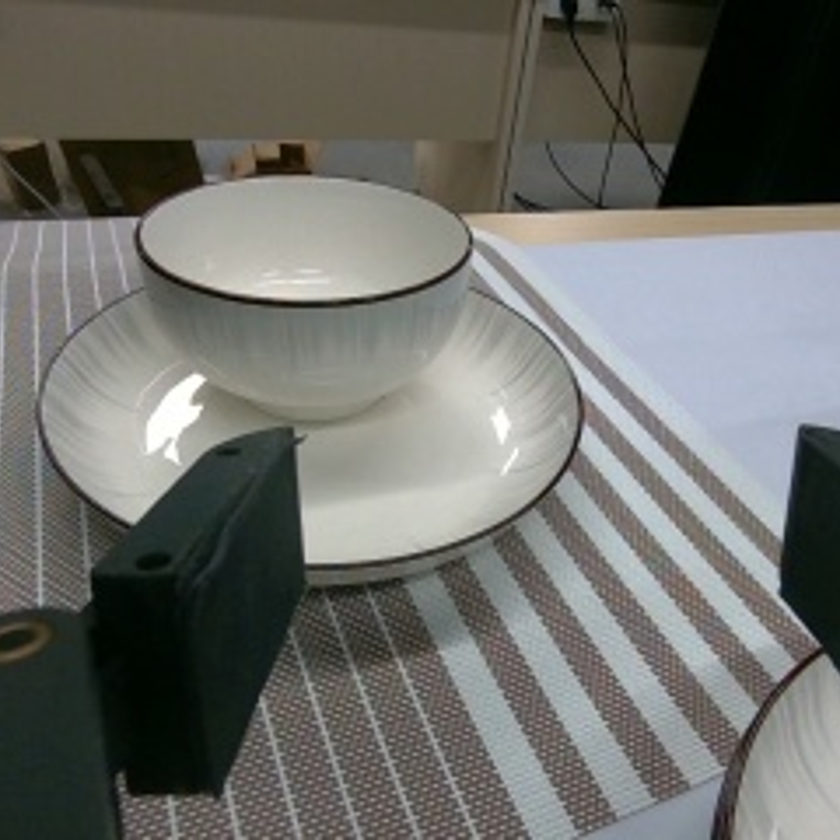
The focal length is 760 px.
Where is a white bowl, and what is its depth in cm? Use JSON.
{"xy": [306, 271], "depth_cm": 31.1}
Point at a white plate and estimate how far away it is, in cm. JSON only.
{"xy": [425, 470], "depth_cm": 27.3}
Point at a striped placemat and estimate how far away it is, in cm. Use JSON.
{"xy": [516, 691], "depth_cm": 21.3}
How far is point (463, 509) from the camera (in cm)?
25.6
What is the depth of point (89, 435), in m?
0.247
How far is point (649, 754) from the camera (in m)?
0.202
